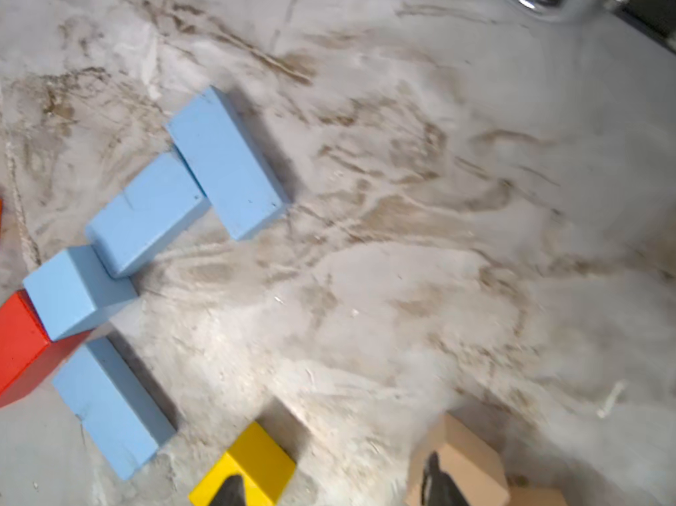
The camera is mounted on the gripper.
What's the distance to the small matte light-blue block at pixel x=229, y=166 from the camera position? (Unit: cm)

Around 19.8 centimetres.

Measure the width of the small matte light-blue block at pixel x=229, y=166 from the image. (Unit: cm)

Around 3.1 centimetres.

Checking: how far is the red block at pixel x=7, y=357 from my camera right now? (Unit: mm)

Around 210 millimetres.

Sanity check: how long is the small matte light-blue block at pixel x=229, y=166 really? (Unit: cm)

Around 6.2 centimetres.

